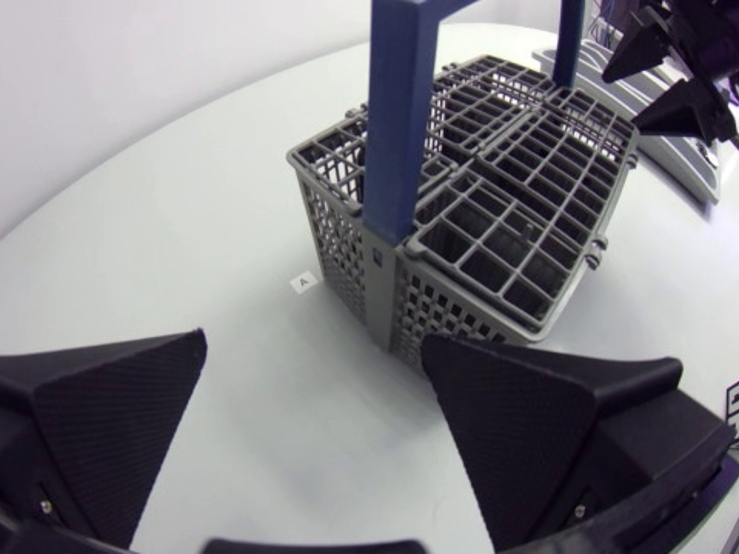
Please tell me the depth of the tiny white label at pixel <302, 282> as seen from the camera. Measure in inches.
10 in.

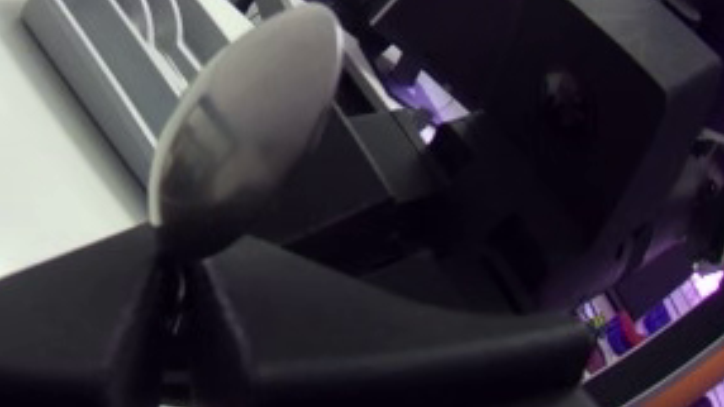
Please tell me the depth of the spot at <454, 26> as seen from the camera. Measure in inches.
53 in.

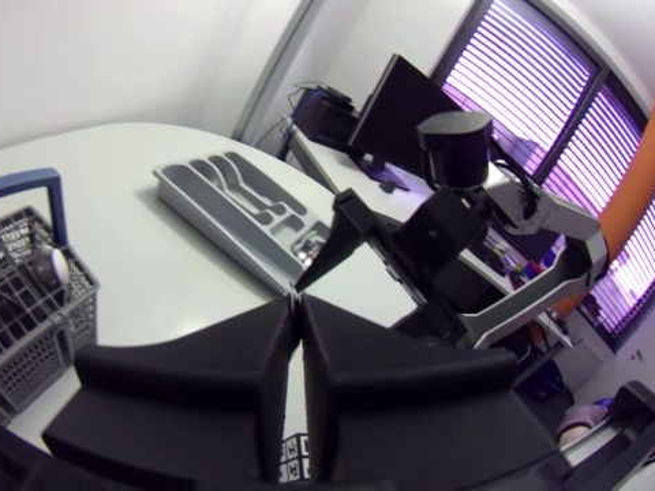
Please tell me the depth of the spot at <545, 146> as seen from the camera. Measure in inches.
76 in.

